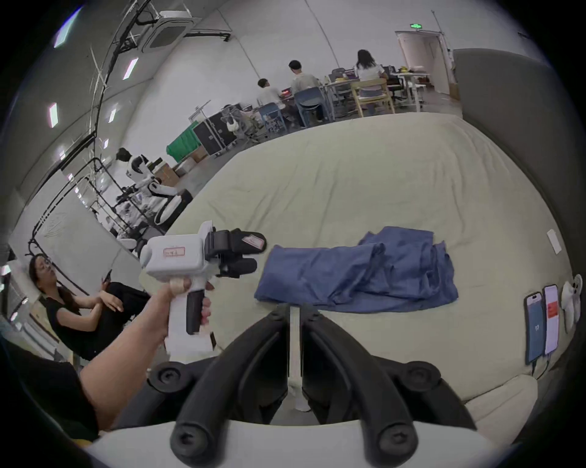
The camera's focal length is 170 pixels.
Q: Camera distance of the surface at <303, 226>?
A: around 19.6 inches
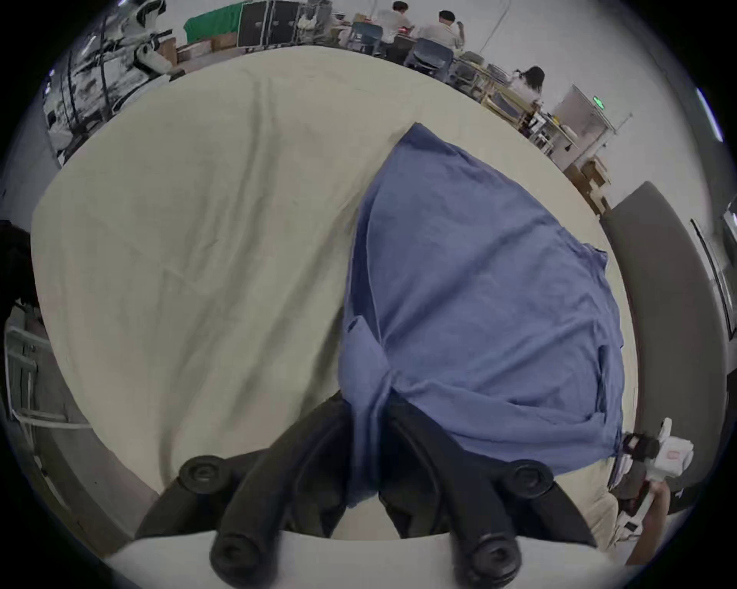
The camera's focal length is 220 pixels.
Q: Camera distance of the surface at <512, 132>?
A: around 25.3 inches
